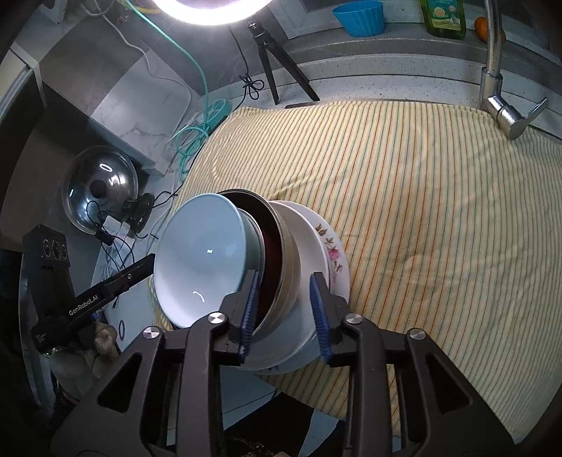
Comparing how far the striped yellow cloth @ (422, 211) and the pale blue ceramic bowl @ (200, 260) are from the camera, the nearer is the pale blue ceramic bowl.
